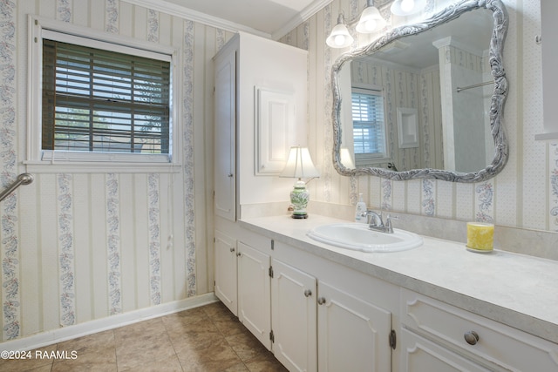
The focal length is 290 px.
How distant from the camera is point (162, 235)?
2354mm

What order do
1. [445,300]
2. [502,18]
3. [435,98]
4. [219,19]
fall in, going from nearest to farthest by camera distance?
[445,300]
[502,18]
[435,98]
[219,19]

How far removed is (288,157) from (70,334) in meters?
1.97

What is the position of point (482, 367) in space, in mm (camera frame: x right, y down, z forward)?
(537, 479, 771)

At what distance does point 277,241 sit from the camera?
1641 millimetres

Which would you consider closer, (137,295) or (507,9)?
(507,9)

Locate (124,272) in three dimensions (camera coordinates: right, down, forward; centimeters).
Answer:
(-117, 66, 222)

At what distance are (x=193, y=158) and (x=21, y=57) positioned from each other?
1.24 m

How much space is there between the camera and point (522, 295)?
77cm

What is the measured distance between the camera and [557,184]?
43.6 inches

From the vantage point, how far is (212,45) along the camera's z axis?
2.53 metres

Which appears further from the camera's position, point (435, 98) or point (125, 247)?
point (125, 247)

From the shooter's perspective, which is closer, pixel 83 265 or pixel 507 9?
pixel 507 9

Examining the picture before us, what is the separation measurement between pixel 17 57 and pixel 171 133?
102 cm

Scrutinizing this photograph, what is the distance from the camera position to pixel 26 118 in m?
1.87

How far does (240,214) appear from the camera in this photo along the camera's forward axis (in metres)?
2.07

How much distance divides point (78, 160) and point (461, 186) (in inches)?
92.8

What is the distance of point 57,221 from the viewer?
6.55 ft

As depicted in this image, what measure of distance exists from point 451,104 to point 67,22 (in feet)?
8.04

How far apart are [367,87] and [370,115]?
18 centimetres

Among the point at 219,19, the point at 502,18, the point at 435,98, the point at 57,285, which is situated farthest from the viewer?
the point at 219,19

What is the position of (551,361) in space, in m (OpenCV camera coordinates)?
(0.61, 0.39, 0.65)

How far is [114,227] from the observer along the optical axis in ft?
7.14
